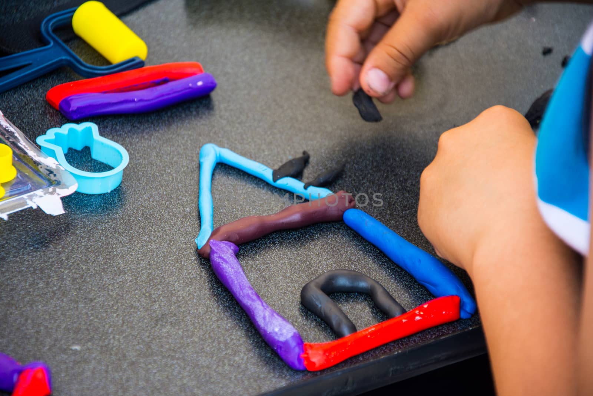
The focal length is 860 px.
To grasp the purple clay roll at (x=138, y=98), what opening width is needed? In m, please. A rough figure will do.
Answer:
0.01
I'm curious how long the black clay piece at (x=344, y=285) is. In m, please. A rough figure will do.
Answer:
0.05
I'm about to grab the turquoise cookie cutter at (x=97, y=152). How wide is it? In m, please. A rough figure will do.
Answer:
0.04
In the real world, how long is the purple clay roll at (x=138, y=98)? In m, please. A rough figure will do.
Answer:
0.09
Distance of the purple clay roll at (x=138, y=98) from the lens? In m, please. A rough figure will do.
Answer:
0.46
